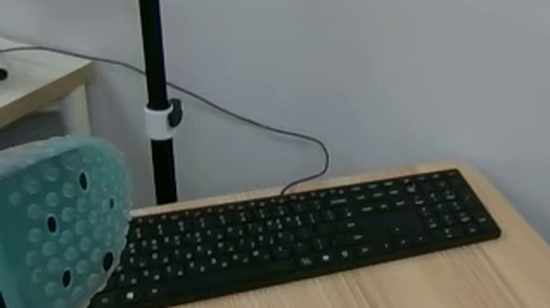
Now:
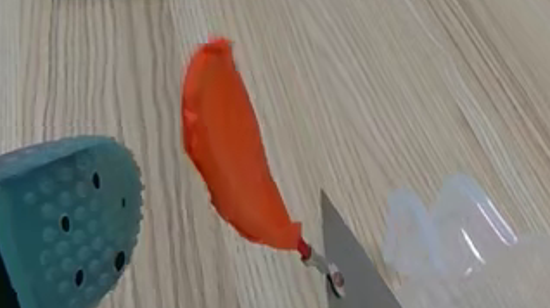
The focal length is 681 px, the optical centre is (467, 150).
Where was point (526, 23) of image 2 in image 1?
out of view
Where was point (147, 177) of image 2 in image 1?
out of view
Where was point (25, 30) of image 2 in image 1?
out of view
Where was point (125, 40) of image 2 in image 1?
out of view
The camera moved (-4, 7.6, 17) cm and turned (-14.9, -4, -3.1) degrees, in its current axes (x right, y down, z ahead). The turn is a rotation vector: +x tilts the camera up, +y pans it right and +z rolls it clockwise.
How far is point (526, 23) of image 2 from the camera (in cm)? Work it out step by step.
In image 1: out of view, so can't triangulate
Estimated depth: about 45.4 cm
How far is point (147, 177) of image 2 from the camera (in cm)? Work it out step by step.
In image 1: out of view, so can't triangulate
Estimated depth: about 32.6 cm
